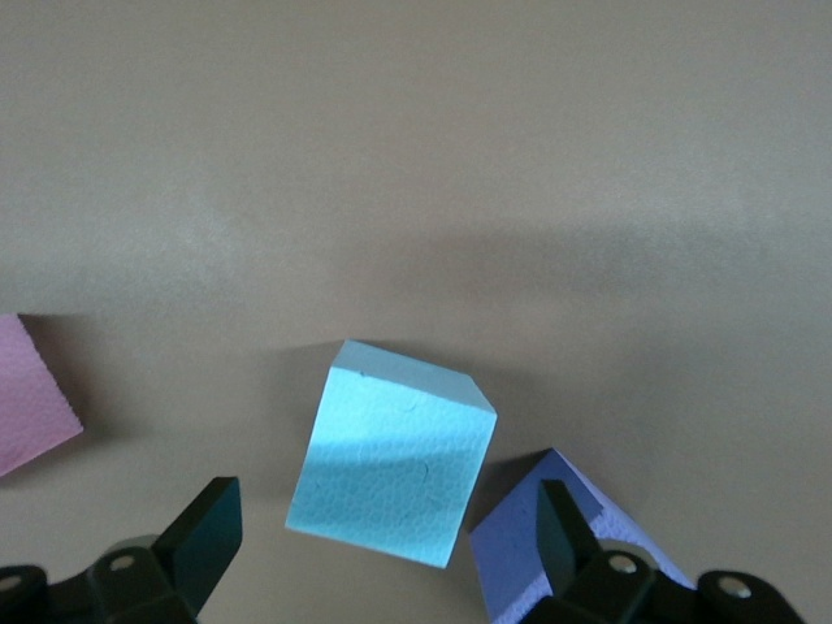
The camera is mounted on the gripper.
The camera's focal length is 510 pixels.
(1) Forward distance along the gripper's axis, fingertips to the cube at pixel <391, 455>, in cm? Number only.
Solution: 1.0
